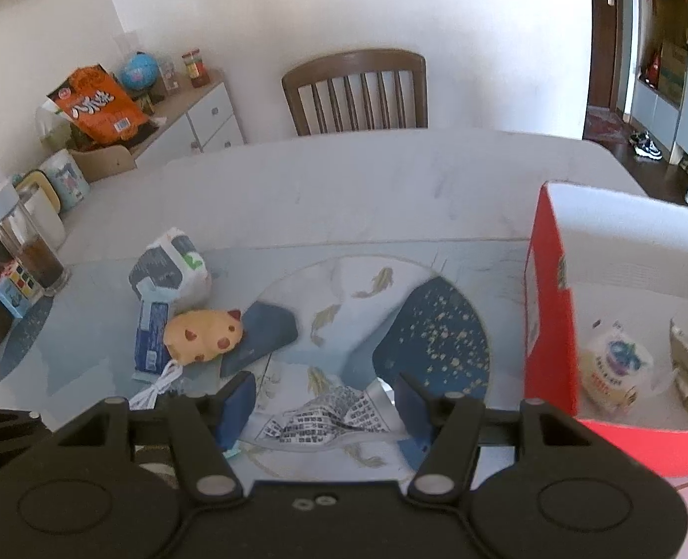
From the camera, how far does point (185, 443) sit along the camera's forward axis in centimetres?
6.6

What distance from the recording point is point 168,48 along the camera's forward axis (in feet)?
3.316

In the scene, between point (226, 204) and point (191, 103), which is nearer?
point (226, 204)

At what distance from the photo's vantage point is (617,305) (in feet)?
0.943

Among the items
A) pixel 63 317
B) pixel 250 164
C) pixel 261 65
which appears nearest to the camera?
pixel 63 317

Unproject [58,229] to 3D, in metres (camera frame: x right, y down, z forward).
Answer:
(-0.539, -0.102, 0.547)

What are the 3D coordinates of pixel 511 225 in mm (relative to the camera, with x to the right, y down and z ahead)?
(192, -62, 393)

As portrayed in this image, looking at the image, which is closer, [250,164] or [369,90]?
[250,164]

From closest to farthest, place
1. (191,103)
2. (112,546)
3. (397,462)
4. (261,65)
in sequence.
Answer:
(112,546) < (397,462) < (191,103) < (261,65)

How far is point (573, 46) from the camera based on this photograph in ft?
2.786

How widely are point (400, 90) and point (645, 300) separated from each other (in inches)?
39.11

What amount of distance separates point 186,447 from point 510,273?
0.347 m

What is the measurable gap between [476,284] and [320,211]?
0.217 m

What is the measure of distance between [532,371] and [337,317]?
180 millimetres

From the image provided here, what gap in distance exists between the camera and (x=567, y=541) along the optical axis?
0.037 m

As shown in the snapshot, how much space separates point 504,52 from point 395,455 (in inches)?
46.73

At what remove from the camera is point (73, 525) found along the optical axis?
0.114 ft

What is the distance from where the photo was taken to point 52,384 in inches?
13.13

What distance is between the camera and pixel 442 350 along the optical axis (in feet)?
0.989

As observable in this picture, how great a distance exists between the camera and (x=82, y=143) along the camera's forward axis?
77.1cm

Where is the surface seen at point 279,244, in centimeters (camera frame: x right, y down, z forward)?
(-7.6, -4.1, 43.2)

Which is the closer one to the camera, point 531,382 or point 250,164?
point 531,382

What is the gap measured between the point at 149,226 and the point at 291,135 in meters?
0.864
